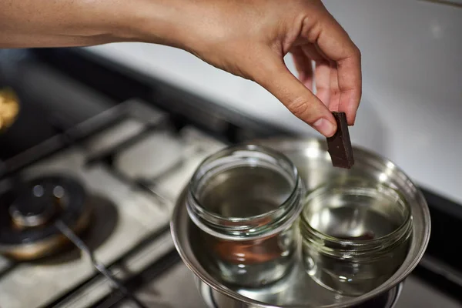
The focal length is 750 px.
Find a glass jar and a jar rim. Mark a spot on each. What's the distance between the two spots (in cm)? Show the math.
Glass jar: at (246, 214), depth ≈ 50.0 cm
Jar rim: at (258, 218), depth ≈ 46.1 cm
Gap across the image ≈ 0.6 cm
Depth gap = 50.0 - 46.1 = 3.9 cm
Distance = √(gap across the image² + depth gap²) = √(0.6² + 3.9²) = 3.9 cm
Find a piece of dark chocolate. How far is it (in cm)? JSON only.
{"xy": [340, 143], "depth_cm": 46.1}
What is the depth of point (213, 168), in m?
0.51
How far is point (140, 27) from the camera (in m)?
0.48
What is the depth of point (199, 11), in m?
0.46
